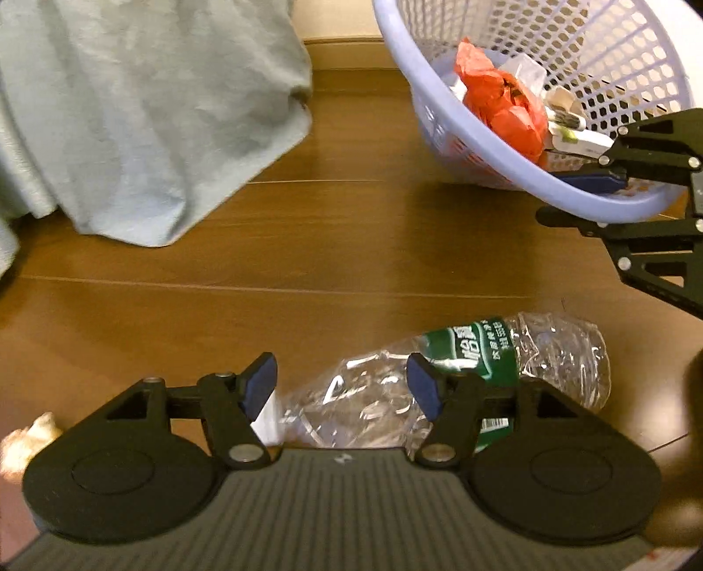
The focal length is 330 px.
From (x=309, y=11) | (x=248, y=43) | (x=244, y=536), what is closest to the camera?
(x=244, y=536)

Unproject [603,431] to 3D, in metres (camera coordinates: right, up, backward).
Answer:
(0.062, -0.036, -0.055)

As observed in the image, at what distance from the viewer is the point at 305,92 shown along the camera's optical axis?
1.198ft

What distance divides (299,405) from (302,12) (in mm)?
642

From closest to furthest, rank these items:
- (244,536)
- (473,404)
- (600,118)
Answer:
(244,536)
(473,404)
(600,118)

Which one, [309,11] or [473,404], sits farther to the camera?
[309,11]

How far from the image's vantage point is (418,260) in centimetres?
25.5

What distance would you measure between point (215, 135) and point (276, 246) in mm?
155

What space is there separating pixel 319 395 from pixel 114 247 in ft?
0.940

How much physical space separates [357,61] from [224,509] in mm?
688

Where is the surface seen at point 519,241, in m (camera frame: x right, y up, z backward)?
(0.154, 0.040, -0.262)

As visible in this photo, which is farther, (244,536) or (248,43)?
(248,43)

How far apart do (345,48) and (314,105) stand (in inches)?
7.36

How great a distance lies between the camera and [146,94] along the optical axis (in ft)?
0.715

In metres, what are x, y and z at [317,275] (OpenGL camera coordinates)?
(-0.023, 0.009, -0.251)

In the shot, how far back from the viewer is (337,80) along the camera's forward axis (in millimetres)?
529

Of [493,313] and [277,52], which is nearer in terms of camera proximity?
[493,313]

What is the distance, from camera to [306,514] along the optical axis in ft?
0.147

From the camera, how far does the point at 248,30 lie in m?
0.249

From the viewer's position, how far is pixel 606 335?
7.85 inches

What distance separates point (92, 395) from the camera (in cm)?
19.3

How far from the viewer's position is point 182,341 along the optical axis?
0.223 meters

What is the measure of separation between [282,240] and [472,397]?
0.225 metres
